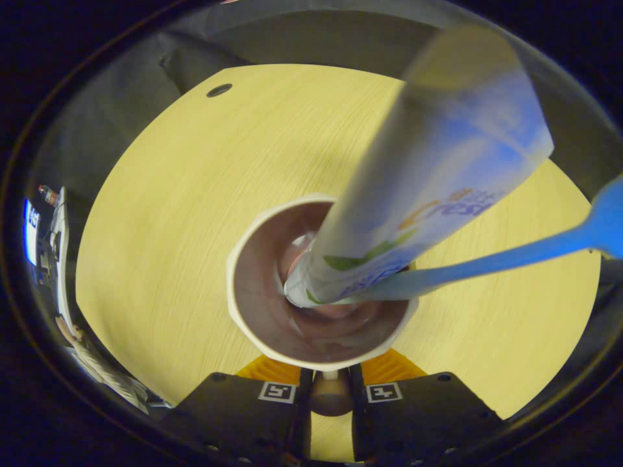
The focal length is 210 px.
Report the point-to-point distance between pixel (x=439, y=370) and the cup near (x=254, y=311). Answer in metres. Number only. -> 0.202
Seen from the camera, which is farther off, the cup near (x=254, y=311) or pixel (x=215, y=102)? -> pixel (x=215, y=102)
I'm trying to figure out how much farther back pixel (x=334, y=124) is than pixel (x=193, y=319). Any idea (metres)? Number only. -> 0.042
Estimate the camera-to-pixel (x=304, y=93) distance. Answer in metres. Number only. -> 0.248
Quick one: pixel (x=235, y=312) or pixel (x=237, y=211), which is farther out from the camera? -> pixel (x=237, y=211)
